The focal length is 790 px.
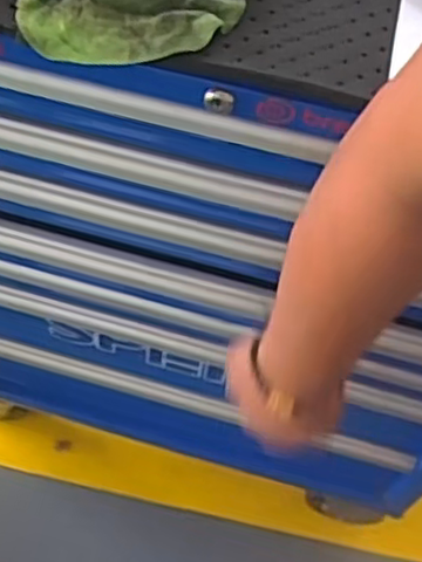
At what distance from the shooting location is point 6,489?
1294mm

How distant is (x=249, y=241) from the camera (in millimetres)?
697

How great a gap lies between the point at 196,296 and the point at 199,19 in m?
0.32

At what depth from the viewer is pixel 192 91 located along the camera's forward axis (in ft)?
1.76

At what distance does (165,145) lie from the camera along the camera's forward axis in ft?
2.05

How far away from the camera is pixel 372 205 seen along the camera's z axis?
1.287 ft

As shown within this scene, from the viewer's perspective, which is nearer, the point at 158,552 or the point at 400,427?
the point at 400,427

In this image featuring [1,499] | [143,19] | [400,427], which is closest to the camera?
[143,19]

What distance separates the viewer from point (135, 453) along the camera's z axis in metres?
1.32

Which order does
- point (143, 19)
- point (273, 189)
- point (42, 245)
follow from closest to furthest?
point (143, 19), point (273, 189), point (42, 245)

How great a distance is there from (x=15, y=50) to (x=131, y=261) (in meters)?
0.28

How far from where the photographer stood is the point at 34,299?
35.43 inches

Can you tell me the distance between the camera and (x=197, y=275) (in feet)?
2.51

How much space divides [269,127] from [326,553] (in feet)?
3.09

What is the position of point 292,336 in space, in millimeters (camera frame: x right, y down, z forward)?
(52, 34, 521)

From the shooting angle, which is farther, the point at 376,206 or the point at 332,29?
the point at 332,29

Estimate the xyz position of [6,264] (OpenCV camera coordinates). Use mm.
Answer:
(-221, -19, 847)

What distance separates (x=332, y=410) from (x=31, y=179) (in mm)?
330

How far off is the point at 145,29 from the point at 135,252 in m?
0.29

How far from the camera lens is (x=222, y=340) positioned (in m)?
0.88

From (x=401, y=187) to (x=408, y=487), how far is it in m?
0.79

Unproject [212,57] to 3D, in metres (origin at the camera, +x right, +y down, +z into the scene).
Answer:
(0.001, -0.148, 0.508)

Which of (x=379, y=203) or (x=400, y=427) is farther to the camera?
(x=400, y=427)
